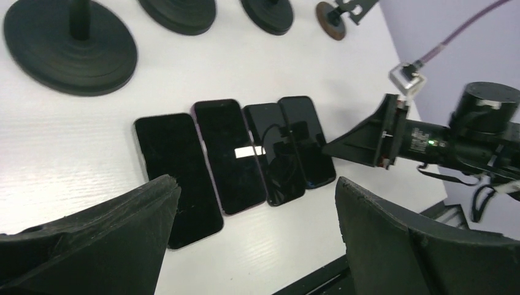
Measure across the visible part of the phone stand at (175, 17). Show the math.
True size ≈ 8.7 cm
Endpoints: (151, 17), (214, 17)
Size in pixels = 214 - 151 = 63 px
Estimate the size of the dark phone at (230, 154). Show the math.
True size ≈ 14.4 cm
Endpoints: (215, 100), (246, 208)
Size in pixels = √((246 - 215)² + (208 - 100)²) = 112 px
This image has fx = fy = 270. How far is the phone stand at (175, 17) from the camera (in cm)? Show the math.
Depth = focal length · true size / size in pixels = 270 · 8.7 / 63 = 37.3 cm
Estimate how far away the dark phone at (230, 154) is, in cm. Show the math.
Depth = focal length · true size / size in pixels = 270 · 14.4 / 112 = 34.7 cm
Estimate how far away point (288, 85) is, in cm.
45.4
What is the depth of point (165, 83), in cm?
32.5
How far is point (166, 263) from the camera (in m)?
0.272
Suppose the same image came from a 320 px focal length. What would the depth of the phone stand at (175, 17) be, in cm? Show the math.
Depth = focal length · true size / size in pixels = 320 · 8.7 / 63 = 44.2 cm
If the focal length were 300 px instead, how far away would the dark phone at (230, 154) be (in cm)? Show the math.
Depth = focal length · true size / size in pixels = 300 · 14.4 / 112 = 38.6 cm
